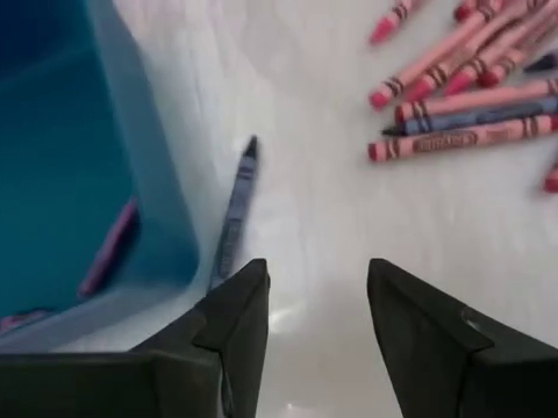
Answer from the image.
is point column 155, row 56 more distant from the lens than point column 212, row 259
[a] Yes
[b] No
a
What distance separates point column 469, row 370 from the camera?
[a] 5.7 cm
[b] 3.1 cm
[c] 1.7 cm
a
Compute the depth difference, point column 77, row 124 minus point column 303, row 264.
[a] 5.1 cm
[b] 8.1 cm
a
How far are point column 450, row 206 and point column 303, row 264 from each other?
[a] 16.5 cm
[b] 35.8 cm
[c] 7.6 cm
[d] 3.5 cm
c
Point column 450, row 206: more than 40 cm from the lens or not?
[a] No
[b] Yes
a
